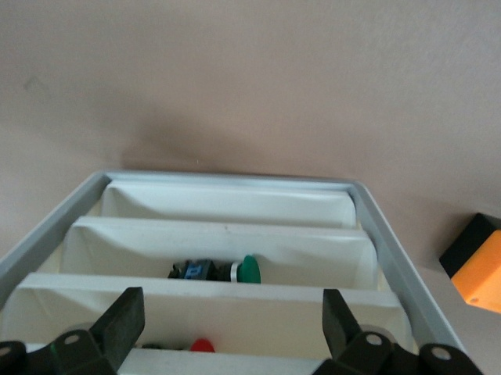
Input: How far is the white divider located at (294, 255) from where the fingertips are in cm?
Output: 10.8 centimeters
